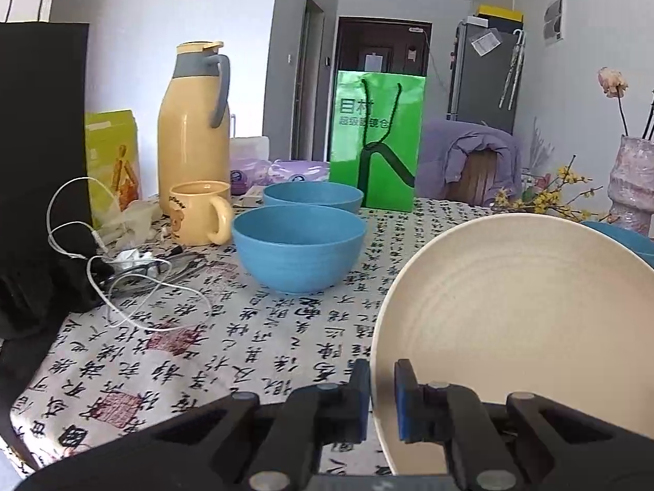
| which farther the cream plate at (x=505, y=305) or the pink vase at (x=641, y=169) | the pink vase |
| the blue bowl at (x=298, y=249) width | 12.3 cm |
| more remote of the green paper bag at (x=378, y=162) and the blue bowl at (x=298, y=249) | the green paper bag |
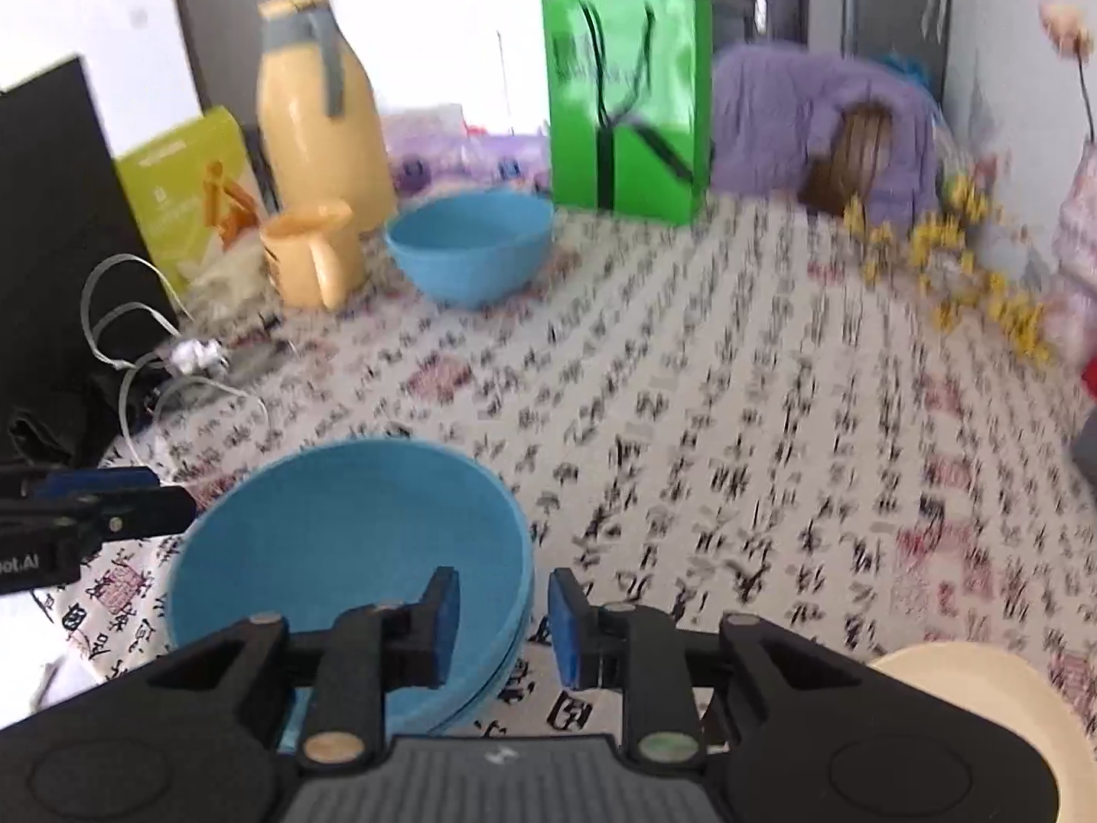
| the bowl at (x=462, y=234) width | 12.7 cm |
